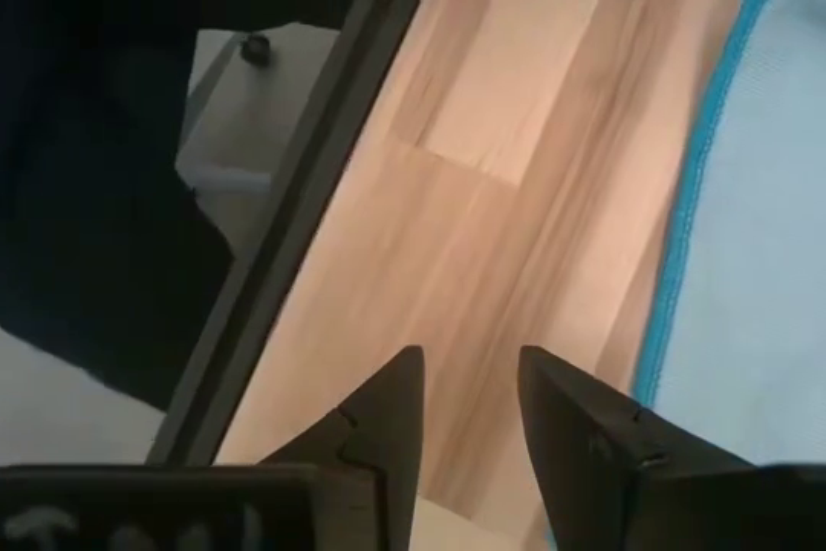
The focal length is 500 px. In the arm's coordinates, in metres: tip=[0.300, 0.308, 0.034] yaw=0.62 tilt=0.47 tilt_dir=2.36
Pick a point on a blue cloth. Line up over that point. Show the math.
Blue cloth: at (774, 369)
Going straight down, the gripper lands at: (471, 353)
Gap right in the picture ≈ 0.090 m
Gap up in the picture ≈ -0.004 m
Picture right, in the arm's axes = (cos(yaw), sin(yaw)) = (cos(0.62), sin(0.62)) = (0.814, 0.581)
Picture up, in the arm's axes = (-sin(yaw), cos(yaw)) = (-0.581, 0.814)
Move = gap right × picture right + gap up × picture up = 0.090 × (0.814, 0.581) + (-0.004) × (-0.581, 0.814) = (0.076, 0.049) m
Goal = tip + move = (0.300, 0.308) + (0.076, 0.049) = (0.376, 0.357) m
Distance to move = √(0.076² + 0.049²) = 0.090 m
Lined up before the move (within 0.02 m)? 0.090 ≥ 0.02, so no
